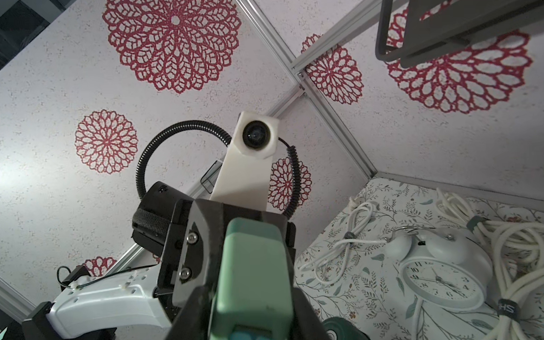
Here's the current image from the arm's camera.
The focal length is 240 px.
Query: For the log: distance between the point at (x=444, y=219) and the point at (x=186, y=262)? (Unit: cm) Format: JSON
Result: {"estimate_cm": 55.8}
Query: what depth is the point at (x=46, y=124) at
(Unit: cm) Format: JSON
Result: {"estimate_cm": 58.7}
Query: Can you tell how far the point at (x=186, y=262) is from the camera? (Unit: cm) Format: JSON
Result: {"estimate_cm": 16.0}
Query: what depth is the point at (x=444, y=219) at
(Unit: cm) Format: JSON
Result: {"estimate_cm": 53.3}
